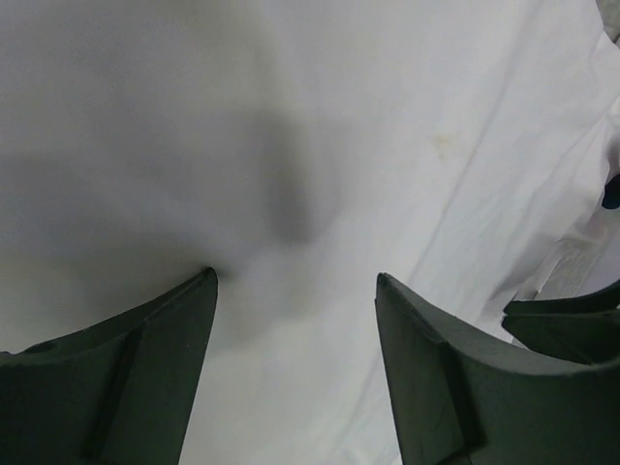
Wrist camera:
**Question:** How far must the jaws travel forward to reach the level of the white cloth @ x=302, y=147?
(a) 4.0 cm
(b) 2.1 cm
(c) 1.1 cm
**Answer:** a

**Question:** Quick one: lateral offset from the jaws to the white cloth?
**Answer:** 0.3 cm right.

